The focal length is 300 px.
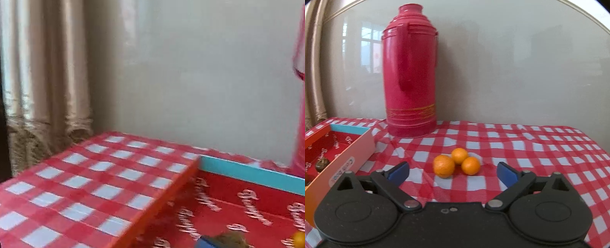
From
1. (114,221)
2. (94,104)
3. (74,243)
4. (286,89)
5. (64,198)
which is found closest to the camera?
(74,243)

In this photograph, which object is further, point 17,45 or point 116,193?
point 17,45

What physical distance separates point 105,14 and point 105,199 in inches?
17.64

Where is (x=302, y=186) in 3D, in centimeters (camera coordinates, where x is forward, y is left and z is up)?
(31.9, -18.3, -6.7)

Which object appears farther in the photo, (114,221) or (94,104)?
(94,104)

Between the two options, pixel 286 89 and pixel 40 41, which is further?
pixel 40 41

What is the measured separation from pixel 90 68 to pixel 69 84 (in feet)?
0.27

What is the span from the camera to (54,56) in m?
0.62

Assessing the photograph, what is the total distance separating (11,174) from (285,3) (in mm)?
766

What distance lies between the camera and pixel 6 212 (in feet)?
1.04

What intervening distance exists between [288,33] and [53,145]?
538 millimetres

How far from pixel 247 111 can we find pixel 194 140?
127 mm

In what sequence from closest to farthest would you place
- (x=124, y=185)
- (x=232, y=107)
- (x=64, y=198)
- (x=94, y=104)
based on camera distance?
(x=64, y=198), (x=124, y=185), (x=232, y=107), (x=94, y=104)

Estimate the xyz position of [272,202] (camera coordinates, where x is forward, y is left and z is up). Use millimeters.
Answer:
(340, -154, -91)

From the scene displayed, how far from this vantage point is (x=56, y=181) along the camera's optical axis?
0.41m

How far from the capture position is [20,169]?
2.081 feet

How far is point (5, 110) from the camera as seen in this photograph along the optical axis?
2.062 ft

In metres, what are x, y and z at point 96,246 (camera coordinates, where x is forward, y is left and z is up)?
(0.274, 0.054, -0.122)

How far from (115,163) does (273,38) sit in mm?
365

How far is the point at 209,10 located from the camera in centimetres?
54.5

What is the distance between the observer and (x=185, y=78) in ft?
1.96

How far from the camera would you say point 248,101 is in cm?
54.8

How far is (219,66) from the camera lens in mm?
560
